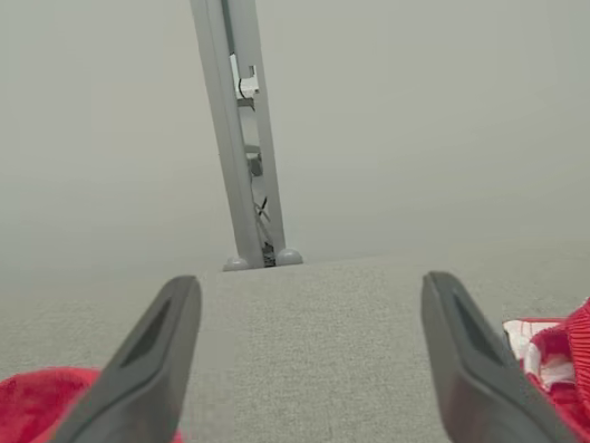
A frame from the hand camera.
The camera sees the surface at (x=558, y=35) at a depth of 68.6 cm.
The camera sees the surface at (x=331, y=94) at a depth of 72.0 cm.
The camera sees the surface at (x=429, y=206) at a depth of 78.3 cm.
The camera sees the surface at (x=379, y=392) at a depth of 31.7 cm.
